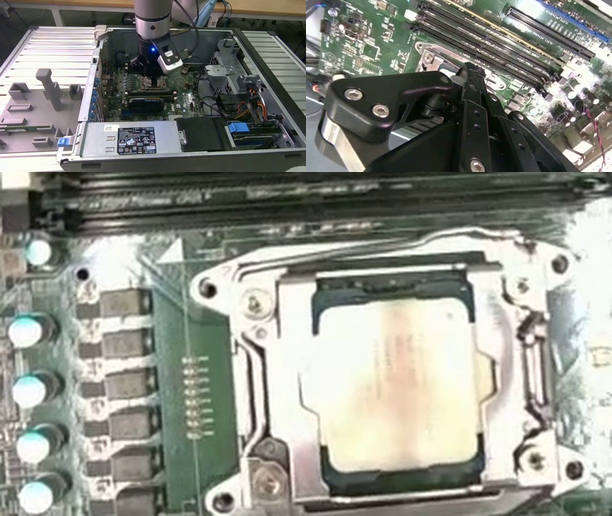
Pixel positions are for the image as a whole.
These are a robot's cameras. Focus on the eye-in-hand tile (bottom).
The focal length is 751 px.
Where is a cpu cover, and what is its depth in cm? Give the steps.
Location: (273, 323)
Edge pixels: (233, 392), (551, 370)
Apparent size = sqrt((551 - 233)^2 + (392 - 370)^2) = 319 px
Actual size: about 8.3 cm
Depth = focal length * actual size / apparent size = 751 * 8.3 / 319 = 19.5 cm
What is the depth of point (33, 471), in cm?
19.0
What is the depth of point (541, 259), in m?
0.201
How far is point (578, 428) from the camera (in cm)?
20.3
